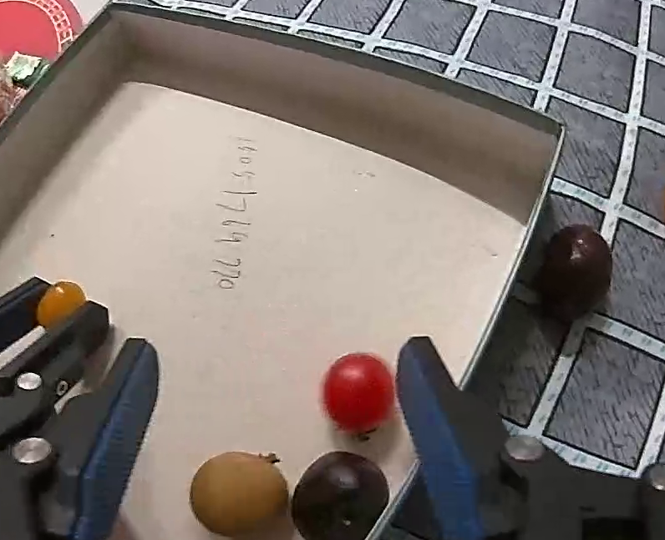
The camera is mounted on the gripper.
What is the distance between the camera and pixel x=564, y=11?
[A] 20.0cm
[B] 9.2cm
[C] 43.5cm

A

please estimate depth for pixel x=596, y=64
[A] 18.6cm
[B] 34.3cm
[C] 63.2cm

A

Let me know the depth of pixel x=48, y=444.
[A] 11.3cm
[B] 4.9cm
[C] 17.2cm
[D] 7.4cm

D

